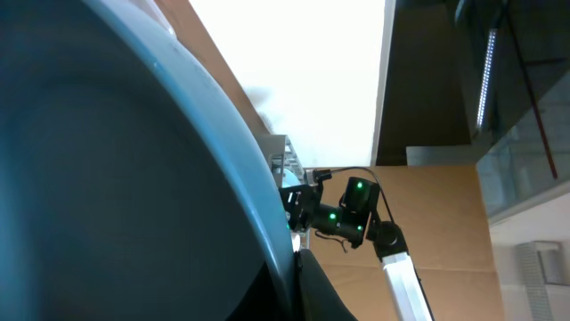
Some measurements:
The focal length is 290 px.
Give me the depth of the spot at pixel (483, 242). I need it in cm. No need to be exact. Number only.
108
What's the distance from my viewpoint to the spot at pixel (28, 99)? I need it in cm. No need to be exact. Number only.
13
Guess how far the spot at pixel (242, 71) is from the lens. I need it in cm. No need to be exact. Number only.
72
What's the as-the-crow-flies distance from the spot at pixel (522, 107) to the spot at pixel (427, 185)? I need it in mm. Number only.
1725
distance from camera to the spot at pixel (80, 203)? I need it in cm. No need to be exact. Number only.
15
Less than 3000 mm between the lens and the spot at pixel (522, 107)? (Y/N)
Y
